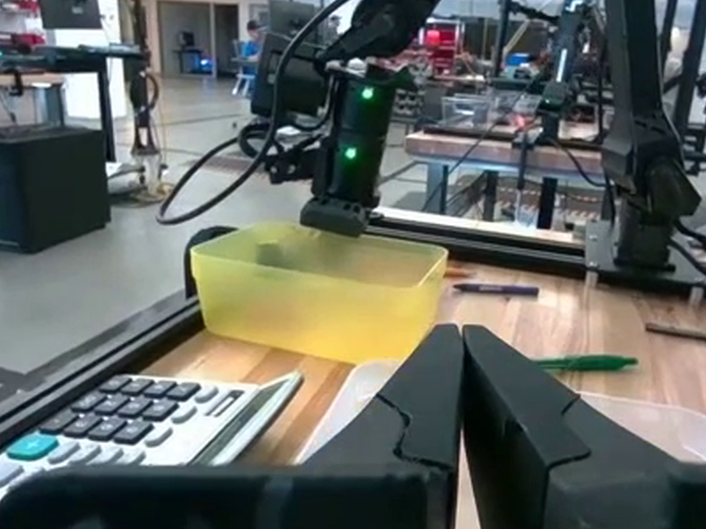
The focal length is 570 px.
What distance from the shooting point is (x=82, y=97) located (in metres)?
4.065

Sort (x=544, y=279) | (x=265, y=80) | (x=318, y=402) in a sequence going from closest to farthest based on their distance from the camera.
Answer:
(x=318, y=402) → (x=265, y=80) → (x=544, y=279)

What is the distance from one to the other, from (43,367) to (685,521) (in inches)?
94.86

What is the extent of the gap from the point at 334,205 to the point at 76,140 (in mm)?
3231

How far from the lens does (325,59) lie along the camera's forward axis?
1.747 feet

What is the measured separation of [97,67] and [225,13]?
158.9 cm

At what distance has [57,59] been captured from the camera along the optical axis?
3637mm

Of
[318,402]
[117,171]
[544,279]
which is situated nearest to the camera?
[318,402]

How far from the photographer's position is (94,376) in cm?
39.4

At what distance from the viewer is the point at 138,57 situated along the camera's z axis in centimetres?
394.0

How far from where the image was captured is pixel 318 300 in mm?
417

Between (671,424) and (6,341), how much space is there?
8.347 feet

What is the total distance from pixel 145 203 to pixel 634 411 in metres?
4.229

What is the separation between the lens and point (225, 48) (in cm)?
504.9

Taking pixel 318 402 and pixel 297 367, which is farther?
pixel 297 367

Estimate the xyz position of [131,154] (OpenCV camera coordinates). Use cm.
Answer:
(-159.5, -80.5, 433.7)

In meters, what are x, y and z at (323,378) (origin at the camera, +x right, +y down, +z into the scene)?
(-0.020, 0.082, 0.420)

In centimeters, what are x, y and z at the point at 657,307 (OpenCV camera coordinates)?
(30.5, 4.4, 54.3)

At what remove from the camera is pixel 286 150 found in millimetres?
554

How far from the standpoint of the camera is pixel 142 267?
10.081 ft

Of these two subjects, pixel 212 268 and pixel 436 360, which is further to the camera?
pixel 212 268

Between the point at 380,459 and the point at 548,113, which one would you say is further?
the point at 548,113

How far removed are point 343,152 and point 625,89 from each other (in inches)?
12.01
